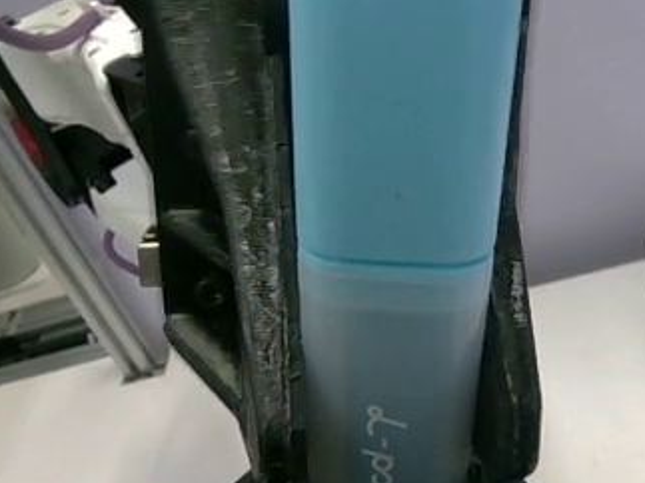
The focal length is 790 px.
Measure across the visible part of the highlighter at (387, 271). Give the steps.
Actual size ~ 2.4 cm
Opposite edges: (298, 271), (490, 271)
Size in the image = 490 - 298 = 192 px
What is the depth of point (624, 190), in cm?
76.1
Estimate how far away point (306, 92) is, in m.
0.086
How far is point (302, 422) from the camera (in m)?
0.106
